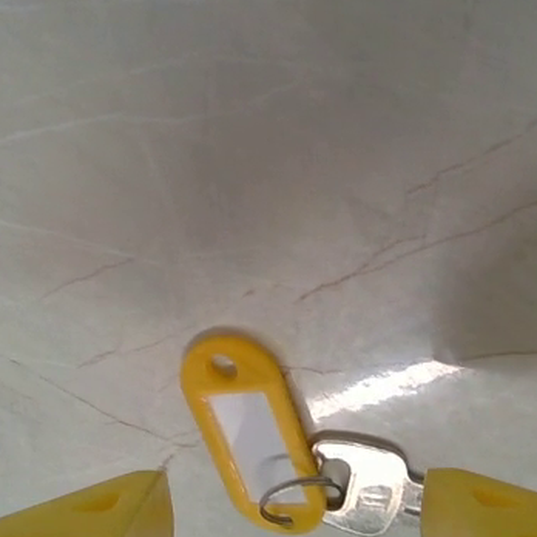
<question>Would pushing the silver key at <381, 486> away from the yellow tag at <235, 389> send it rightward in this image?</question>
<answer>yes</answer>
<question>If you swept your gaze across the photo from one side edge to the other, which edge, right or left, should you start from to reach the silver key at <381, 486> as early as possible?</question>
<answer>right</answer>
